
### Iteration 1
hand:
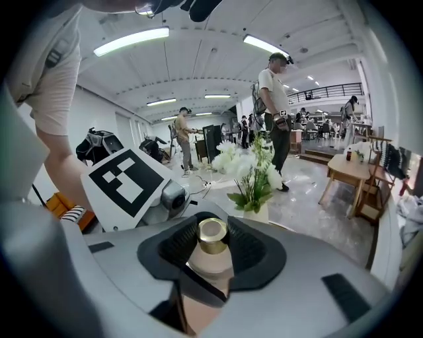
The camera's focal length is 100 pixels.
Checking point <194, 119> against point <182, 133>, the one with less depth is point <182, 133>.

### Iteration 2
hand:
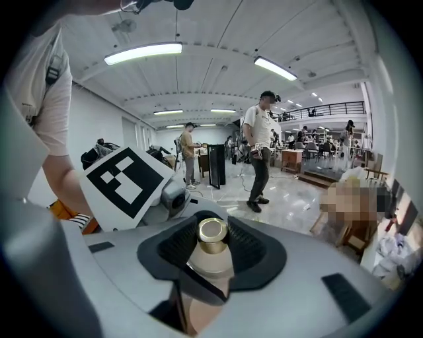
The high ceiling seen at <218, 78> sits 2.20 metres from the camera.
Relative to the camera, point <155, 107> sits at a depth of 3.46 metres.
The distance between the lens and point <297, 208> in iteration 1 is 0.87 metres.
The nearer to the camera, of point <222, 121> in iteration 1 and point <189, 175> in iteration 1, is point <189, 175> in iteration 1.
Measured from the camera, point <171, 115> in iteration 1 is 5.09 metres away.
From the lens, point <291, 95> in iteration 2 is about 2.38 metres away.
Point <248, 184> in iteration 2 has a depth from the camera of 2.47 metres.
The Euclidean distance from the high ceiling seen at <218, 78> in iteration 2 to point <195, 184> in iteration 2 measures 3.06 metres.
